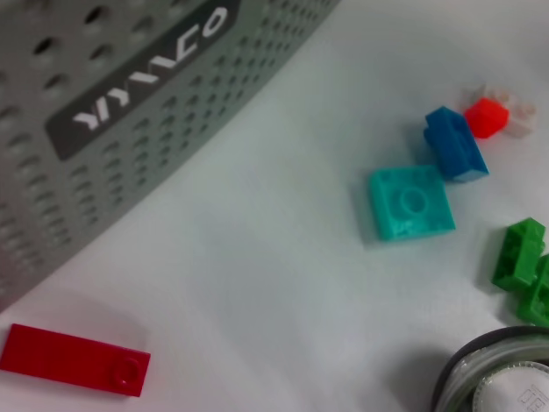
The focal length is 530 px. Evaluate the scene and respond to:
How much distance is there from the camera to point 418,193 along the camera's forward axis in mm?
244

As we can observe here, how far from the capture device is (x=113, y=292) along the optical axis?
20.7cm

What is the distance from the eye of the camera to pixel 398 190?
0.794 ft

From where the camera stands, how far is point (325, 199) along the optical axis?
0.243 m

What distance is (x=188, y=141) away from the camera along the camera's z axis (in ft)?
0.635

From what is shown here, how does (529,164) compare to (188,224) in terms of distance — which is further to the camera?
(529,164)

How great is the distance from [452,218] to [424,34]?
0.359 ft

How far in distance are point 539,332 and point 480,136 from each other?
0.112 m

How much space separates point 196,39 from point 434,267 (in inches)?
6.50

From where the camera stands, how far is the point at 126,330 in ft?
0.667

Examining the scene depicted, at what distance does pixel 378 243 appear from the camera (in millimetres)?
243

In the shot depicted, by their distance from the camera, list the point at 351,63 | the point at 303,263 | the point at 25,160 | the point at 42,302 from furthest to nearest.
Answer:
the point at 351,63 → the point at 303,263 → the point at 42,302 → the point at 25,160

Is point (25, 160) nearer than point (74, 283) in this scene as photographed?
Yes

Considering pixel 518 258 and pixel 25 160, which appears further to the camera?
pixel 518 258

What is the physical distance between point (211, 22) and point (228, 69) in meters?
0.040

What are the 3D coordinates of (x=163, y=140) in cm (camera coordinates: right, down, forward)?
(-3.5, -2.1, 16.8)

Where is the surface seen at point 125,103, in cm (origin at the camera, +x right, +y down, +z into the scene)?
(-3.4, -2.4, 12.3)

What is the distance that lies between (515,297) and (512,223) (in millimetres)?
38

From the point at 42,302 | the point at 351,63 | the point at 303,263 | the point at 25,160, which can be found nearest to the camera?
the point at 25,160

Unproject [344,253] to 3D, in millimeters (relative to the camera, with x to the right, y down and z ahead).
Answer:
(31, 21, 237)

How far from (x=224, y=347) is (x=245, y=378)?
0.014 metres

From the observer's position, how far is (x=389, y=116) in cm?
26.8

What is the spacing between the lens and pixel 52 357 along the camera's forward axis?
18.2 centimetres
